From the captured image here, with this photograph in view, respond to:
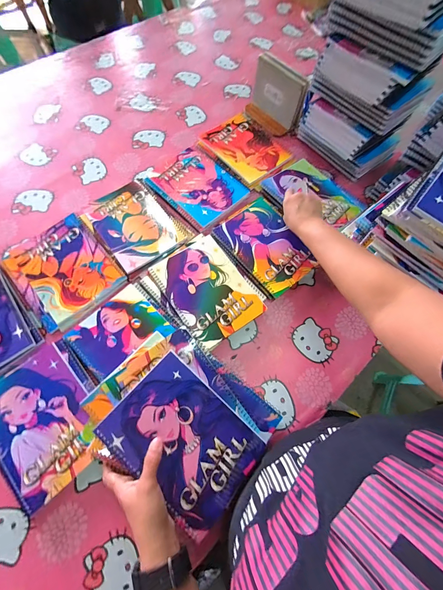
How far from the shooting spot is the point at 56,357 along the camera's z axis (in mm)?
450

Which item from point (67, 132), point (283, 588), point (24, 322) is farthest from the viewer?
point (67, 132)

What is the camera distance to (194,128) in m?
0.700

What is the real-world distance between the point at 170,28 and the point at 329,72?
689mm

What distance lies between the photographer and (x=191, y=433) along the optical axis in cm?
37.2

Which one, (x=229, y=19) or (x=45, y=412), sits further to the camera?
(x=229, y=19)

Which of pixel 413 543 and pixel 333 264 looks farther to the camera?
pixel 333 264

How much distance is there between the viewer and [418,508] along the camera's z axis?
0.169 metres

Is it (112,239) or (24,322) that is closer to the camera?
(24,322)

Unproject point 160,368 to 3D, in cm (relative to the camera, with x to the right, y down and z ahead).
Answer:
(-9.2, 11.1, 39.4)

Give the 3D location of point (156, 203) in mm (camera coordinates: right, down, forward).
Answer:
(-145, -203, 581)

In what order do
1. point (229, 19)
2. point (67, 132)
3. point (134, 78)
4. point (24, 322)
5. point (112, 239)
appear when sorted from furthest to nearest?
point (229, 19)
point (134, 78)
point (67, 132)
point (112, 239)
point (24, 322)

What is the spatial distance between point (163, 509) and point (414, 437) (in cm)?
29.5

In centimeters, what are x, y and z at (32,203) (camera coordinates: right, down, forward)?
(-42.6, -20.6, 58.9)

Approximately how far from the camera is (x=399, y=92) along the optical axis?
52.2 cm

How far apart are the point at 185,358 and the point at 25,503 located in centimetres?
29.6

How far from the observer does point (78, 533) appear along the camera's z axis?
37.4cm

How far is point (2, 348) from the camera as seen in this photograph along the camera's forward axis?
1.486 ft

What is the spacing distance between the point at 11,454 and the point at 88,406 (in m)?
0.148

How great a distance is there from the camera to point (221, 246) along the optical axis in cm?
54.8

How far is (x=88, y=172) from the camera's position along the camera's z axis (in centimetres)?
63.1

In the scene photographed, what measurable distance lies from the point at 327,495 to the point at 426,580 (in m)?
0.068

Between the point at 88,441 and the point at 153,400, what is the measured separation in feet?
0.381
